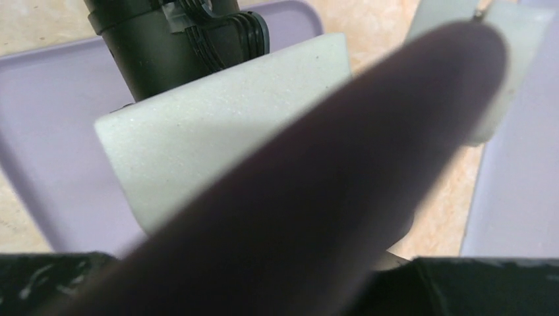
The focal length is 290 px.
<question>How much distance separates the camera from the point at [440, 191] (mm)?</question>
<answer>Roughly 437 mm.</answer>
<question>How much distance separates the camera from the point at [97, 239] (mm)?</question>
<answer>Roughly 269 mm.</answer>
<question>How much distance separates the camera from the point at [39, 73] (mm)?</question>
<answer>Roughly 226 mm.</answer>
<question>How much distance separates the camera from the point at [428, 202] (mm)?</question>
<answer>Roughly 432 mm.</answer>
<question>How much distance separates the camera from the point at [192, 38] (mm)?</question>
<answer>Roughly 102 mm.</answer>
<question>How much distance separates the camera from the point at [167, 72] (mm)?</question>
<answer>Roughly 103 mm.</answer>
